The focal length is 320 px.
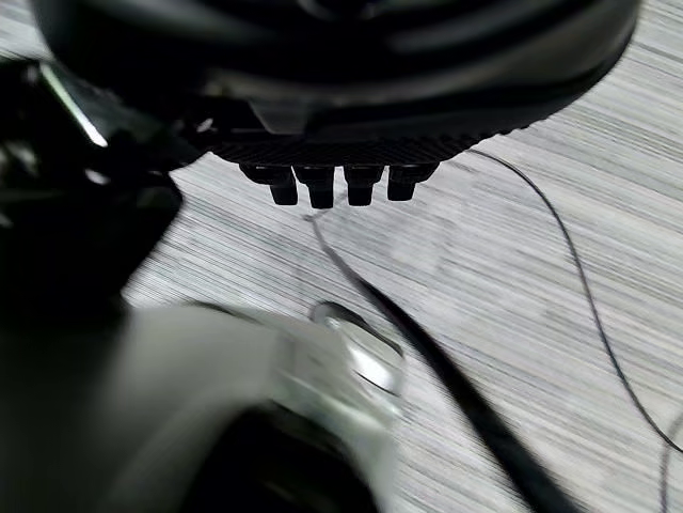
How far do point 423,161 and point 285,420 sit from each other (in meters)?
0.12

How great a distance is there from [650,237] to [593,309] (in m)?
0.16

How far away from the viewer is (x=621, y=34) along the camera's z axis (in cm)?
5.7

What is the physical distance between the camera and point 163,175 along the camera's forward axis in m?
0.07

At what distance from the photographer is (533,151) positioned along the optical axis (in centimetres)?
60.0

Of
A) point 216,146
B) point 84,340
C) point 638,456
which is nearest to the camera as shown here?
point 216,146

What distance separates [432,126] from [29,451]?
0.360ft

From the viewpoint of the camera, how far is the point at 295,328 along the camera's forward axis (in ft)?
0.84

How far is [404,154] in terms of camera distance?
78mm

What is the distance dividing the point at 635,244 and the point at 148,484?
0.75m

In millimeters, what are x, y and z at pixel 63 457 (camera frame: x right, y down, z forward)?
(-62, 43, 71)

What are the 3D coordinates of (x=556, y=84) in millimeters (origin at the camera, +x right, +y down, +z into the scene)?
(40, -33, 59)

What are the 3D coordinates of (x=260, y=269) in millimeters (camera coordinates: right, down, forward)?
(-162, 5, 649)

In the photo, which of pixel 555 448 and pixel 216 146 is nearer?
pixel 216 146

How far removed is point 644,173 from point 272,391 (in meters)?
0.75

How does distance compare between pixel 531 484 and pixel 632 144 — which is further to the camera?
pixel 632 144

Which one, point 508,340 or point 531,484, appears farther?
point 508,340

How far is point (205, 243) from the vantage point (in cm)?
67.0

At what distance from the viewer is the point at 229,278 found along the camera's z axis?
65.6 cm

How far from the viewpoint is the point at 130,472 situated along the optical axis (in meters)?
0.08

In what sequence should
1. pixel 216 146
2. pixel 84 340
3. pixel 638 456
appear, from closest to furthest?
1. pixel 216 146
2. pixel 84 340
3. pixel 638 456

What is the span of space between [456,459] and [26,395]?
642mm

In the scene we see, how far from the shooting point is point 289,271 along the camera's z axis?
64.1cm
